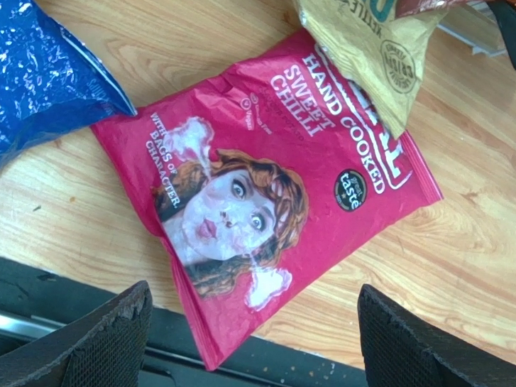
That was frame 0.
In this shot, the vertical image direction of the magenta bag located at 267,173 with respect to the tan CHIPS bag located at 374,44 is down.
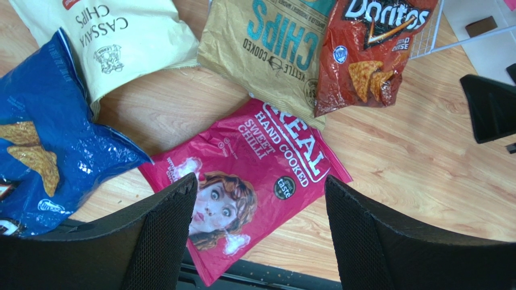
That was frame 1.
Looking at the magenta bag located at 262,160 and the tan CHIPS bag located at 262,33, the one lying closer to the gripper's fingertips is the magenta bag.
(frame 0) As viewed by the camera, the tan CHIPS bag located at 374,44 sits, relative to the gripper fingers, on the right.
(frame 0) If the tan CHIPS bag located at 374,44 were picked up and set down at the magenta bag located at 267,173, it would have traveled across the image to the left.
